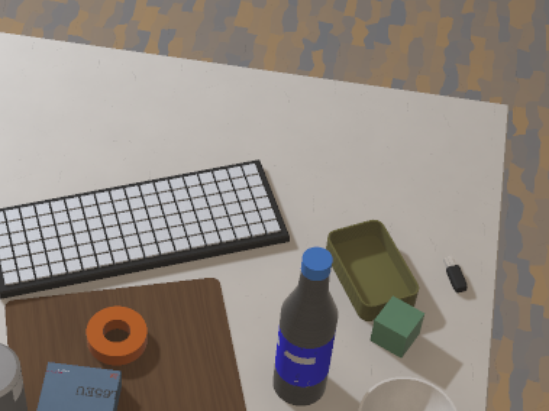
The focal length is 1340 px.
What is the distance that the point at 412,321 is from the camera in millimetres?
1528

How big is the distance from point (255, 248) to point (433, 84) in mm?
1338

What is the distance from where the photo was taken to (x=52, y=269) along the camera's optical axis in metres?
1.573

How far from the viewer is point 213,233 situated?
63.92 inches

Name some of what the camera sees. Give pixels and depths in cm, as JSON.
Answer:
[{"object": "cube", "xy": [397, 326], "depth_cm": 152.3}, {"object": "tray", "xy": [370, 268], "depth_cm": 162.2}]

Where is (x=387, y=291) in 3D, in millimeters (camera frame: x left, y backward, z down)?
(-133, -1602, 102)

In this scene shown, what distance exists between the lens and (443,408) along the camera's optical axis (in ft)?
4.863

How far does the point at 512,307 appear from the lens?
2.520 m

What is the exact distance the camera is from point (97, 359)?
151.5 cm

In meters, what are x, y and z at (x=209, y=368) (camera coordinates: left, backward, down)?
(0.074, -1.518, 0.185)

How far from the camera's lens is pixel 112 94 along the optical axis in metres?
1.788

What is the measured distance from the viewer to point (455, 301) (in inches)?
63.08
